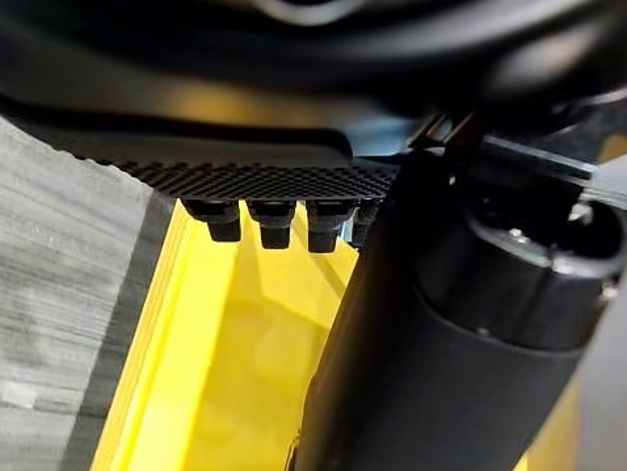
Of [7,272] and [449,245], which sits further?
[7,272]

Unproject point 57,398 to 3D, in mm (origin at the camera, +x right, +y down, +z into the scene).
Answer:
(-372, 235, 545)

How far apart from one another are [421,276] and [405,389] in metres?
0.024

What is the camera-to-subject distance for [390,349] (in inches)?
2.86

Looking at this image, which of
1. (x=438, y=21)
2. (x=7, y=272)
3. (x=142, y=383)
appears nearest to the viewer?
(x=438, y=21)

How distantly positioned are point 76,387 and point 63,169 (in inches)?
12.73

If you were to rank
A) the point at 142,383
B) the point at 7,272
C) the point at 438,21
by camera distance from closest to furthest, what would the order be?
the point at 438,21
the point at 142,383
the point at 7,272

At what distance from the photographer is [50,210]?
566 mm

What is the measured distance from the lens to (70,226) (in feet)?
1.916

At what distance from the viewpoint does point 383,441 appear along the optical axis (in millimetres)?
81

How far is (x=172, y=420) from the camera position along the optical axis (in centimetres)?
48.1

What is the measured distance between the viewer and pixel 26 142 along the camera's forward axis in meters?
0.553

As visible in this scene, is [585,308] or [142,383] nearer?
[585,308]

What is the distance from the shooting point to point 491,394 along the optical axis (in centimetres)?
7.0

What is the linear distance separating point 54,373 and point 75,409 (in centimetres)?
6.6

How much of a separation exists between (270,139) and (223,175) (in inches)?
0.88

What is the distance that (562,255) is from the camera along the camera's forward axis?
0.201 feet

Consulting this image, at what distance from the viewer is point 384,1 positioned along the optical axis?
1.89 inches

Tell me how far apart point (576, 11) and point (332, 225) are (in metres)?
0.107

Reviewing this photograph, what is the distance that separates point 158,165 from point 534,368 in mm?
79

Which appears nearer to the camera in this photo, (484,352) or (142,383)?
(484,352)

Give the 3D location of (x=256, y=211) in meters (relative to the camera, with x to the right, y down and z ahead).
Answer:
(-0.020, -0.008, 0.142)

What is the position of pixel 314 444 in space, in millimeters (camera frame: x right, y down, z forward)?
(0, 51, 93)
